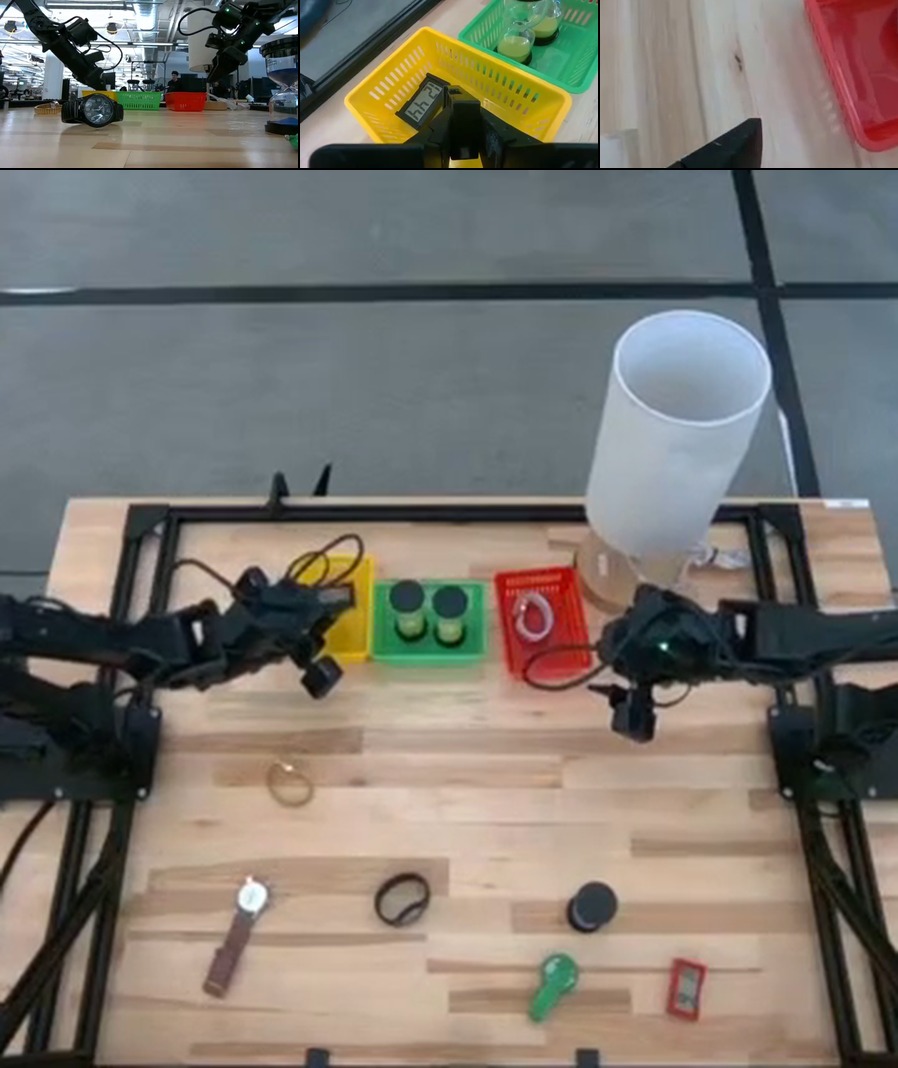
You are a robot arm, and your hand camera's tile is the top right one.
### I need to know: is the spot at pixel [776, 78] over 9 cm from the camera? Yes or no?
Yes.

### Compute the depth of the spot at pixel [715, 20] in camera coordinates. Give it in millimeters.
Maybe 217 mm.

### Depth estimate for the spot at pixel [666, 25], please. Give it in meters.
The spot at pixel [666, 25] sits about 0.217 m away.

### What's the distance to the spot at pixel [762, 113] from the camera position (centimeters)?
It's 20.0 cm away.

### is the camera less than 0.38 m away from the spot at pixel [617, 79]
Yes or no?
Yes.

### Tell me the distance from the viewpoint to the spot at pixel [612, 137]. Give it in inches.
7.9 in, roughly.

